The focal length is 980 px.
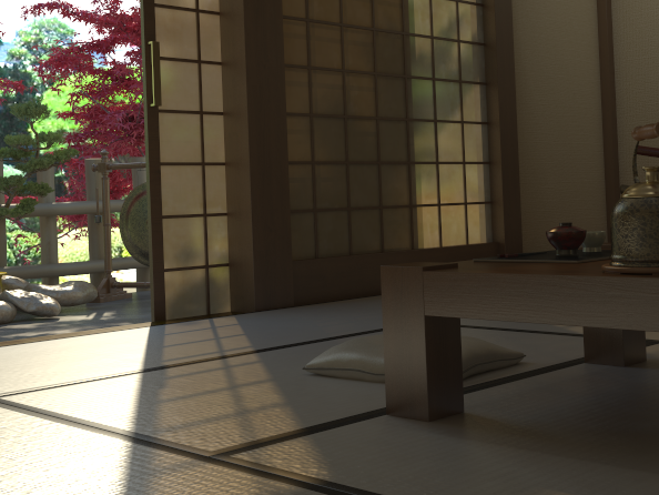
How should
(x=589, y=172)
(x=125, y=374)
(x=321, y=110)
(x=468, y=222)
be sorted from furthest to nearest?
1. (x=589, y=172)
2. (x=468, y=222)
3. (x=321, y=110)
4. (x=125, y=374)

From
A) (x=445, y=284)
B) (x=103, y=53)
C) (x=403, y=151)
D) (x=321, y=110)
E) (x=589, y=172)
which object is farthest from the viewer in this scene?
(x=103, y=53)

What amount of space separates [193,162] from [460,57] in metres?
2.09

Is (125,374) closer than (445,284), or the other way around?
(445,284)

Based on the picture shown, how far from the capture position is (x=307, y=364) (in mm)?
2930

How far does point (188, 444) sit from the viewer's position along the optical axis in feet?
6.98

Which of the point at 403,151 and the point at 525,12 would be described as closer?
the point at 403,151

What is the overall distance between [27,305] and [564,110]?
3.77 m

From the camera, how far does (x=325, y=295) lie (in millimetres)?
5139

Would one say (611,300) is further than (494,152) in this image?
No

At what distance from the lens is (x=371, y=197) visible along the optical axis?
5449 mm

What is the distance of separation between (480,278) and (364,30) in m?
3.53

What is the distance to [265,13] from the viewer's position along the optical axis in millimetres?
4780

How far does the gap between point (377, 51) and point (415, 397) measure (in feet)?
11.5

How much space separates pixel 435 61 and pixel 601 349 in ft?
10.7

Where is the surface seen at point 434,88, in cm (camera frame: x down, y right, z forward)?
(-95, 62, 582)

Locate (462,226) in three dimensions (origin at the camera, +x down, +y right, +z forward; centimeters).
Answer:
(-13, 81, 601)

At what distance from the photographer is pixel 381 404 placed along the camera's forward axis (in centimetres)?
246

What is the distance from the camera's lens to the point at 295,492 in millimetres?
1749

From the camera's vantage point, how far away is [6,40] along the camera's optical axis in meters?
10.4

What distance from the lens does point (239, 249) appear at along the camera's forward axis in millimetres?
4808

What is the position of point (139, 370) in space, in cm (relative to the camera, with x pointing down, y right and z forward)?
(39, -60, 313)

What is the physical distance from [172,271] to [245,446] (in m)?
2.64
